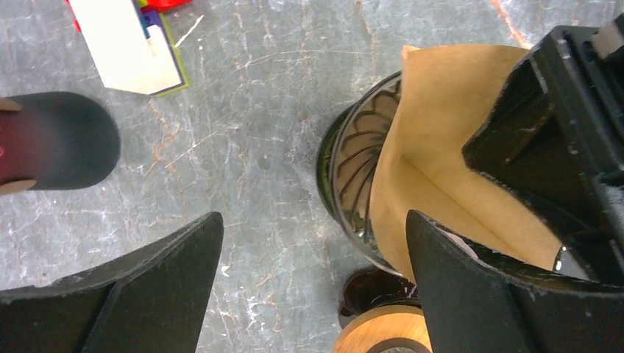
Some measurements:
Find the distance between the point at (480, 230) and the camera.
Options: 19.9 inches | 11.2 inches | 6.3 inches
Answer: 6.3 inches
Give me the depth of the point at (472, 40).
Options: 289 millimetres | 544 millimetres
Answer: 289 millimetres
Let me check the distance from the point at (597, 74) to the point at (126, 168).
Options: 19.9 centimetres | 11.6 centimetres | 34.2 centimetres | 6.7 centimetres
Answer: 34.2 centimetres
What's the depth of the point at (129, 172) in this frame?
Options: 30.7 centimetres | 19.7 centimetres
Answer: 30.7 centimetres
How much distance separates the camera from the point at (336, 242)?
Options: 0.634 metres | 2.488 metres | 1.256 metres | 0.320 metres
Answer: 0.320 metres
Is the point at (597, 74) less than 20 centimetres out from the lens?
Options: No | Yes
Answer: Yes
